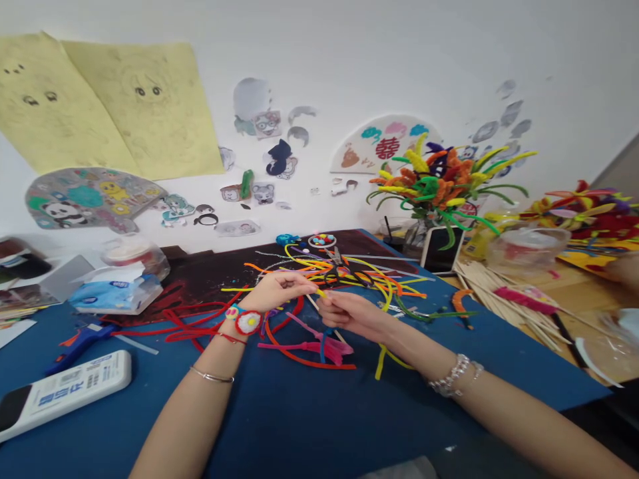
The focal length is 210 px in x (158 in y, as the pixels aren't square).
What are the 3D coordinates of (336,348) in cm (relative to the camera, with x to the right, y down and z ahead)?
(2.3, 22.4, 33.2)

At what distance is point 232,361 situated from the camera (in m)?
0.24

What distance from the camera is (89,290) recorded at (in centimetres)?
33.7

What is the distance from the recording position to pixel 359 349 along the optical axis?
0.35 metres

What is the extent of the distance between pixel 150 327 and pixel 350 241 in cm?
58.1

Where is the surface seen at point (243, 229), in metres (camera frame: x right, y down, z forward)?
(-0.245, -0.042, 0.632)

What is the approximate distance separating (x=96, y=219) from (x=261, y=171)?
472mm

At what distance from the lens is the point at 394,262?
59.5 centimetres

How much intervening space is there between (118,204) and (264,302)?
52.0 centimetres

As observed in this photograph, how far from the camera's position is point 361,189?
696mm

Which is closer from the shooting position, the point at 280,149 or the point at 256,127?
the point at 256,127

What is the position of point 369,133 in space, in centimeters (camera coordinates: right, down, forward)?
(11.8, -36.2, 60.0)

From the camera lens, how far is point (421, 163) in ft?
1.43

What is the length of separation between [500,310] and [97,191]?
959 millimetres

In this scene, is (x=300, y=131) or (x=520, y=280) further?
(x=520, y=280)

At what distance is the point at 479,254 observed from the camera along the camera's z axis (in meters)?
0.70

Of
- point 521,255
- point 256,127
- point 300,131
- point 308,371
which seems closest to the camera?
point 308,371

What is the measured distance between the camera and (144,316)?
364 millimetres

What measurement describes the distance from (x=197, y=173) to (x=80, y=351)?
0.53 m

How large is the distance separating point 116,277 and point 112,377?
24.3 centimetres

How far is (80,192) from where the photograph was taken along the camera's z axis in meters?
0.40

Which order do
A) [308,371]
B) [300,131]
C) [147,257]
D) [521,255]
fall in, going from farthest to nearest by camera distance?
[521,255] → [300,131] → [147,257] → [308,371]
